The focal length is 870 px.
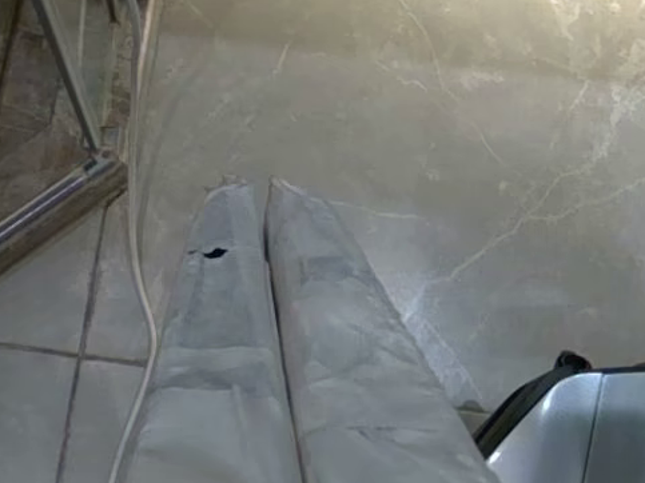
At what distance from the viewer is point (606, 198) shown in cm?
88.3

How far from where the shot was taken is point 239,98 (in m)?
0.862

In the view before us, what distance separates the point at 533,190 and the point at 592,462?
0.370 metres

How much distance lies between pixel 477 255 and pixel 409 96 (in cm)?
16.9

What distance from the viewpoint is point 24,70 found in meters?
0.824

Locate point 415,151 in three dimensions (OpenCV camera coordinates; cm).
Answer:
(8.7, -8.6, 87.0)

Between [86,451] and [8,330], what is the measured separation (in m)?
0.132

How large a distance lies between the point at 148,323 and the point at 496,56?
1.419 ft

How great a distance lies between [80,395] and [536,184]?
471mm

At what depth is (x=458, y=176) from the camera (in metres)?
0.868

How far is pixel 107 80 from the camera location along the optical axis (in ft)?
2.629

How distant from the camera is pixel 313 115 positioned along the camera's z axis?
86.6 cm

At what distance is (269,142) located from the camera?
33.62 inches

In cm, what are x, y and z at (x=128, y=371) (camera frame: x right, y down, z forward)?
(-17.5, 11.8, 77.7)

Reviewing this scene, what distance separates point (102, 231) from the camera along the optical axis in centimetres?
80.9

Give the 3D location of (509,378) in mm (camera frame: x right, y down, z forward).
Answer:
(164, 124, 823)

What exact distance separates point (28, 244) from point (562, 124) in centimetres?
52.5

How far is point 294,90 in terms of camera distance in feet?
2.856
